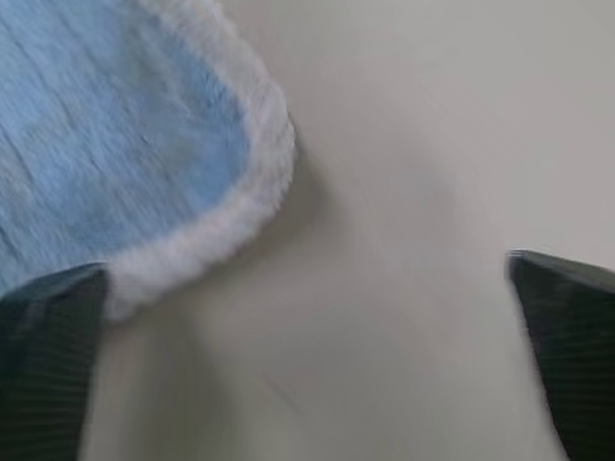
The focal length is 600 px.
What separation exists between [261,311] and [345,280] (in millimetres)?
19

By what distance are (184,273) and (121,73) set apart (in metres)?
0.05

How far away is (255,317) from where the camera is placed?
0.12 meters

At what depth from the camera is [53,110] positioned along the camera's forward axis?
0.12 metres

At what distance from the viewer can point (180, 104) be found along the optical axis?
0.12 metres

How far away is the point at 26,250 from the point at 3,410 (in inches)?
2.06

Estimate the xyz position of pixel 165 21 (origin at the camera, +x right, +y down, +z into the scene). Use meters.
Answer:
(-0.032, -0.047, 0.131)

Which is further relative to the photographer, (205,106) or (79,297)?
(205,106)

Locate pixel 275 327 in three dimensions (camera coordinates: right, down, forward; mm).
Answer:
(-6, 19, 115)

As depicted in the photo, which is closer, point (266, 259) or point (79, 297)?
point (79, 297)

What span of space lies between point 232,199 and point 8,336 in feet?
0.19

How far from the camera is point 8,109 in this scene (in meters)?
0.12

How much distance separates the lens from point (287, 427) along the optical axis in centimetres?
10.6

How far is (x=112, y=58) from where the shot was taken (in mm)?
126

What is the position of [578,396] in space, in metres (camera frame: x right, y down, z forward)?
(0.037, 0.023, 0.084)

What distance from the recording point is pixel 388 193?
13.4 centimetres

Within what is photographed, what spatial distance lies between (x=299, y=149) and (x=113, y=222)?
4.4 cm

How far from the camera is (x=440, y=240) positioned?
0.13 meters

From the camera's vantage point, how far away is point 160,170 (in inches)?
4.60

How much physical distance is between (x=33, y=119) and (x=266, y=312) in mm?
60
